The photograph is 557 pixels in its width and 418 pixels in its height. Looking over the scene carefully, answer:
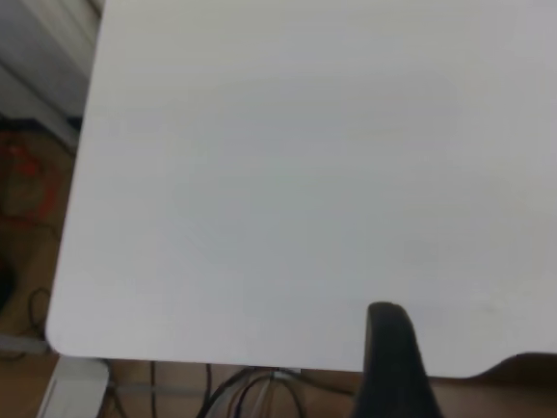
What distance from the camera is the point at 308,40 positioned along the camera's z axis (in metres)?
0.630

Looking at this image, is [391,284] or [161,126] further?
[161,126]

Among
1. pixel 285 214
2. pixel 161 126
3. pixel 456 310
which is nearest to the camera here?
pixel 456 310

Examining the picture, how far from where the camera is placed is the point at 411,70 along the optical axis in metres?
0.598

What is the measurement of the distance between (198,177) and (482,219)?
0.282m

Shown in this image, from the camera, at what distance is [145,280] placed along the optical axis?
0.587 m

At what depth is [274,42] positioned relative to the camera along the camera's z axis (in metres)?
0.637

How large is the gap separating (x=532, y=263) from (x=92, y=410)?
1.267m

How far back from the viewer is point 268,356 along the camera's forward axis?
0.543 metres

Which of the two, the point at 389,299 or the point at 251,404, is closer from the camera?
the point at 389,299

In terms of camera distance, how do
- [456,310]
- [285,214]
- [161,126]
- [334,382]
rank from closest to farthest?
1. [456,310]
2. [285,214]
3. [161,126]
4. [334,382]

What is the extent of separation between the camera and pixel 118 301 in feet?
1.921

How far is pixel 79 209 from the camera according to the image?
0.623m

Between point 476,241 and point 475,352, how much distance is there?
9.9 centimetres

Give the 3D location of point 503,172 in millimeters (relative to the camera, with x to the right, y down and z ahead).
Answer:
(211, -34, 551)

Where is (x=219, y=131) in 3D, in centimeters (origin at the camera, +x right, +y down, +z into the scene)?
(-6.2, -8.1, 61.9)

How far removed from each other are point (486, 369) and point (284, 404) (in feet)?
3.197

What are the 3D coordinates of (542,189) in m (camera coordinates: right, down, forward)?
(0.242, -0.018, 0.540)

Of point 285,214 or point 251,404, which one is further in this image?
point 251,404

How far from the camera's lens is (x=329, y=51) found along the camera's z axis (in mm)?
622

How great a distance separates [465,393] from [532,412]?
138 mm

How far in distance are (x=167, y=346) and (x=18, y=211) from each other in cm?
136.8

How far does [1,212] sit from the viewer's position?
176.7 centimetres
